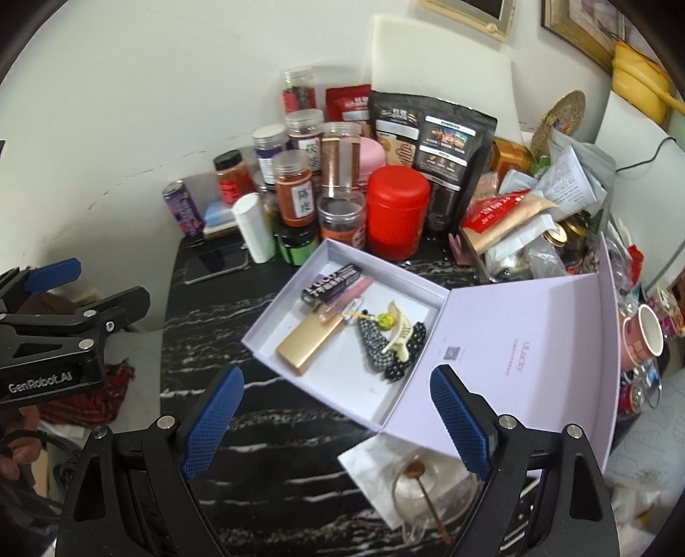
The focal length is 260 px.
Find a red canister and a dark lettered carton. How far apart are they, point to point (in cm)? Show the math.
Red canister: pixel (397, 210), depth ~ 37.4 cm
Dark lettered carton: pixel (334, 282), depth ~ 40.1 cm
Difference across the image ~ 14.3 cm
Depth difference = 40.1 - 37.4 = 2.7 cm
Straight-line distance = sqrt(difference across the image**2 + depth difference**2) = sqrt(14.3**2 + 2.7**2) = 14.6 cm
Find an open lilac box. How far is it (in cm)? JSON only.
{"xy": [377, 385], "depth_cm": 35.3}
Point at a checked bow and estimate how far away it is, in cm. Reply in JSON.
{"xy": [377, 347], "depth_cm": 35.9}
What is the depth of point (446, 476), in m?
0.263
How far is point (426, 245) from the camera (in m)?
0.495
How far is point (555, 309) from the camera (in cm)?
21.1
